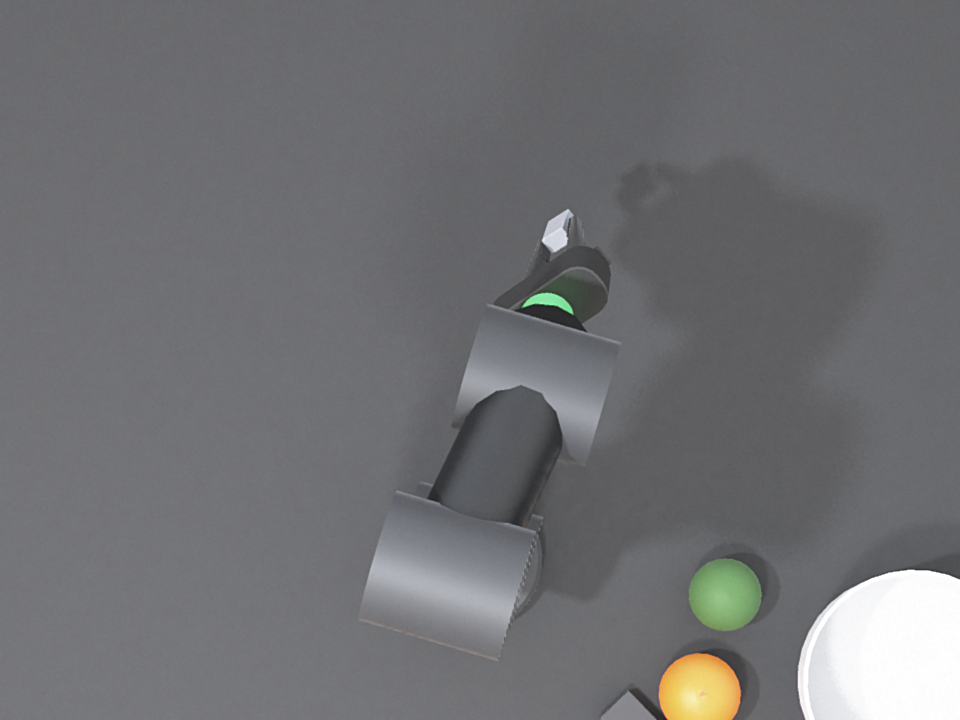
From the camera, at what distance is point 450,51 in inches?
132.28

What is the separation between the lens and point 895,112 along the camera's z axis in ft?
10.988

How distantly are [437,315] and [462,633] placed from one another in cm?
65.4

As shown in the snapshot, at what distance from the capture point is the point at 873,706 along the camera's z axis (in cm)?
330.7

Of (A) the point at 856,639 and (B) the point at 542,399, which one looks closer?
(B) the point at 542,399

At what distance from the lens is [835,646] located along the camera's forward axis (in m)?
3.311

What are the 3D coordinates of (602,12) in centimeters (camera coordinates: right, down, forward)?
(11.5, -32.7, 336.0)

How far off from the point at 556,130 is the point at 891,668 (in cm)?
59.0

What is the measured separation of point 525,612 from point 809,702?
276 mm

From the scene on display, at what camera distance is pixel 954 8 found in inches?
132.09

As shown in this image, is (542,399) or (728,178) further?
(728,178)

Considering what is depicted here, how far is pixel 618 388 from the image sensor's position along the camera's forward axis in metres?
3.335

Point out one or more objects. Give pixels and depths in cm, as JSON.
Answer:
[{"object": "block", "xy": [557, 232], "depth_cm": 314.2}]

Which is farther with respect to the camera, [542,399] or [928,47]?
[928,47]

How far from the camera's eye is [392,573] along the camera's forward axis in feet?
8.940

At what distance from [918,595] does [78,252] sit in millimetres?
846

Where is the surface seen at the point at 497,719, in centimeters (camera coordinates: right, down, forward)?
(1.6, 33.3, 331.6)

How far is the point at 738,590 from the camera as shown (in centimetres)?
325.6
